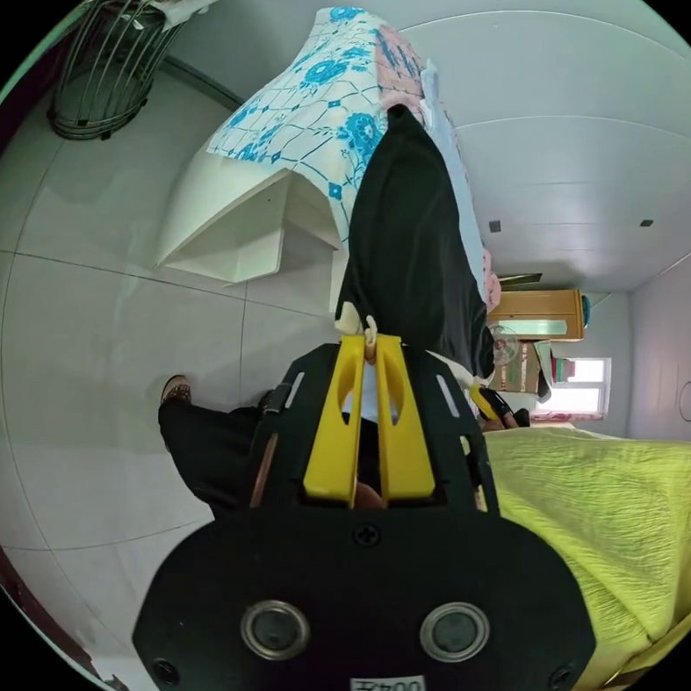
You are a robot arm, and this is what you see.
depth from camera for the spot at <345, 131>
Report lengths in centimetres. No need to be exact.
=> ~27 centimeters
depth from camera for the spot at <216, 205>
Report lengths in centimetres. No need to be exact.
=> ~53 centimeters
depth from camera for the spot at <499, 161>
Report lengths in centimetres. No need to be exact.
=> ~106 centimeters
depth from camera for the spot at <523, 170>
Report lengths in centimetres. No need to be exact.
=> ~105 centimeters
depth from camera for the spot at <222, 334>
Report lengths in centimetres. No need to be exact.
=> ~109 centimeters
depth from camera for the spot at <198, 191>
Report lengths in centimetres. No need to be exact.
=> ~63 centimeters
Give me the depth of the spot at <248, 293>. Report lengths in centimetres. No need to be exact.
=> ~119 centimeters
Estimate the true distance between the spot at <198, 191> and the spot at <523, 170>. Report lengths in centimetres. No need to be exact.
=> ~175 centimeters
